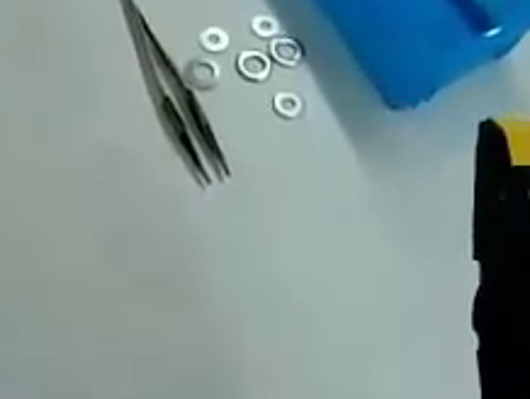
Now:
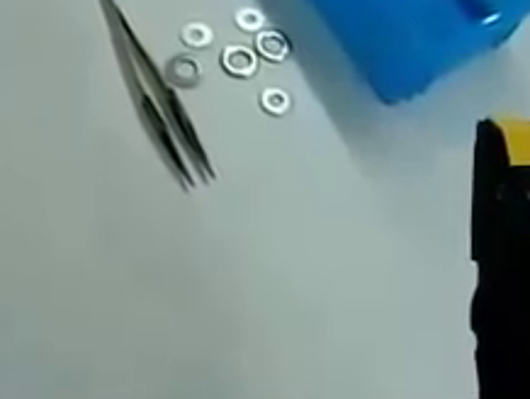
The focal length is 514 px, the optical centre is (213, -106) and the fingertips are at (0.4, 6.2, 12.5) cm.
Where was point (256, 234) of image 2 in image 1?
[267, 232]
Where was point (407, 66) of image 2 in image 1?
[413, 75]
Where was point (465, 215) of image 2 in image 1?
[467, 216]
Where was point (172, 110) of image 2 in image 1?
[191, 111]
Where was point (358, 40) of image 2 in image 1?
[367, 48]
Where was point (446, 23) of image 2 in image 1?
[451, 34]
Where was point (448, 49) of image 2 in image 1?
[452, 60]
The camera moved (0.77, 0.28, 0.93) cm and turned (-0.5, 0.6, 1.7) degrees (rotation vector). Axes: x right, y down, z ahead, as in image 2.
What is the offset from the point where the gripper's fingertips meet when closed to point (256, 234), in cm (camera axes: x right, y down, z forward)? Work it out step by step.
In image 1: (267, 232)
Lens distortion: too large to triangulate
Estimated depth ≈ 17.7 cm
Right of the camera ≈ 1.8 cm
Down from the camera ≈ 14.0 cm
From the fingertips = (right, down, depth) - fingertips = (1.8, 14.0, 17.7) - (0.4, 6.2, 12.5) = (1.4, 7.8, 5.2) cm
Would closing now pinch that exact spot? no
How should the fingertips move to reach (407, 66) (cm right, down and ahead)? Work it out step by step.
In image 1: (413, 75)
Lens distortion: too large to triangulate
Estimated depth ≈ 21.5 cm
Right of the camera ≈ 8.9 cm
Down from the camera ≈ 7.9 cm
From the fingertips = (right, down, depth) - fingertips = (8.9, 7.9, 21.5) - (0.4, 6.2, 12.5) = (8.5, 1.7, 9.0) cm
Would closing now pinch that exact spot? no
